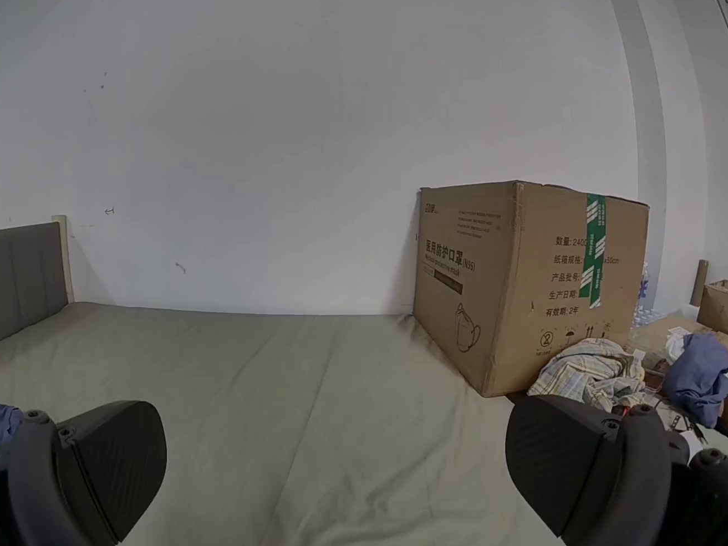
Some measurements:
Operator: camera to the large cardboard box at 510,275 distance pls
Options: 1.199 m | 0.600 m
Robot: 0.600 m
